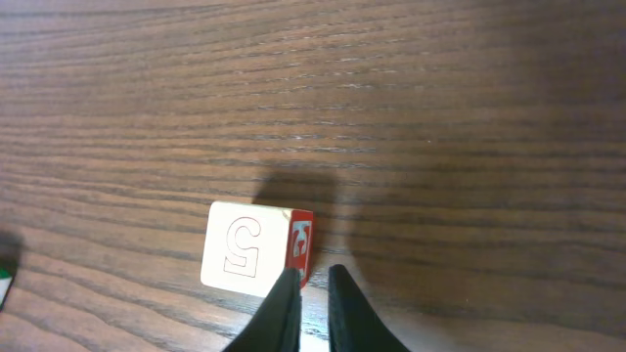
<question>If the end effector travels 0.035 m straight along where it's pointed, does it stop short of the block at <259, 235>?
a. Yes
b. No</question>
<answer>b.</answer>
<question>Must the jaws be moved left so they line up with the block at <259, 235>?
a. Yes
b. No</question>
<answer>a.</answer>
